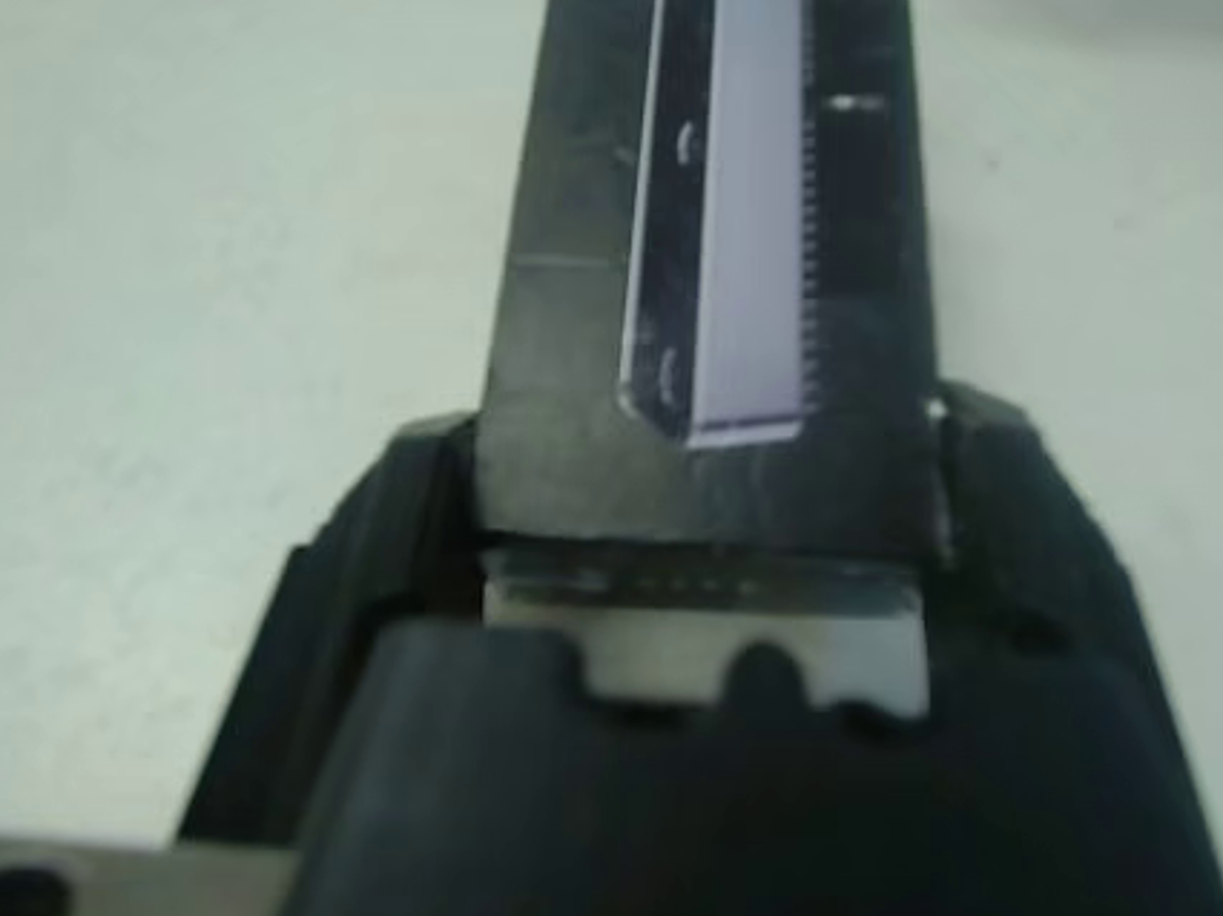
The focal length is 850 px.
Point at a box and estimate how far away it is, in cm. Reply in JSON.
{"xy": [710, 383], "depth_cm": 10.3}
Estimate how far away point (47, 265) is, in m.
0.139
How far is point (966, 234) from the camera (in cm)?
17.5
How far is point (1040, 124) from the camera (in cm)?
20.1
